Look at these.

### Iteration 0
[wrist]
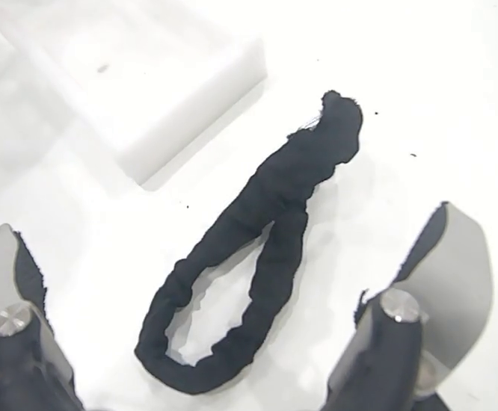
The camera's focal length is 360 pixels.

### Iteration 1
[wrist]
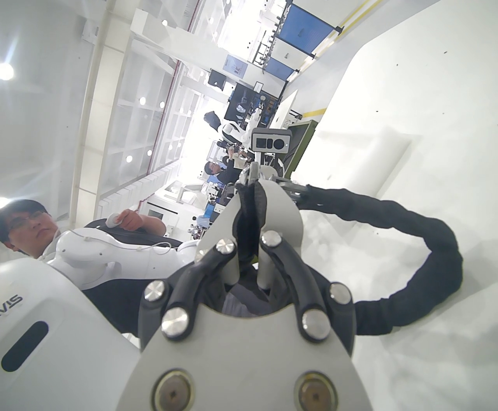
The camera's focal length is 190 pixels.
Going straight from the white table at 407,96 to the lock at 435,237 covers 25.9 centimeters.
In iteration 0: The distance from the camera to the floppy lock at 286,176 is 23.9 centimeters.
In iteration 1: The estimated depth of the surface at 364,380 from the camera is 19.6 centimeters.
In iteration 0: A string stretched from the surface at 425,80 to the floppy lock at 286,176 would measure 16.6 centimeters.
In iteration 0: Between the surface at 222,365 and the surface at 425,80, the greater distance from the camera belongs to the surface at 425,80.
